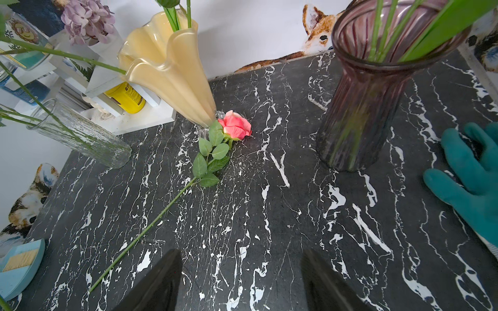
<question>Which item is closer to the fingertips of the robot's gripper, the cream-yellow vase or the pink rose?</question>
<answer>The cream-yellow vase.</answer>
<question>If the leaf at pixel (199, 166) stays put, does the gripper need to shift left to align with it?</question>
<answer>Yep.</answer>
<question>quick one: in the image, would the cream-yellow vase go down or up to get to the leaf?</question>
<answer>Down.</answer>
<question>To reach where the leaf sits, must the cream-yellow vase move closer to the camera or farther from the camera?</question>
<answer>Farther.</answer>
